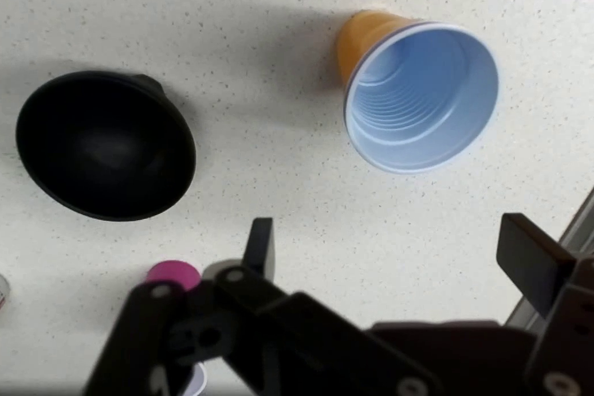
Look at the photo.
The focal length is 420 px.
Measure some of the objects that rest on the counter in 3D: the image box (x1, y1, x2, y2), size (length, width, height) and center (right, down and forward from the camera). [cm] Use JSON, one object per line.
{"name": "orange plastic cup", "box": [336, 11, 499, 174], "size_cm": [9.2, 8.7, 13.2], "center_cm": [6.6, -8.7, 28.6]}
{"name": "black bowl", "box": [16, 71, 195, 221], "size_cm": [11.9, 11.8, 6.1], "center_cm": [-14.0, -4.9, 33.5]}

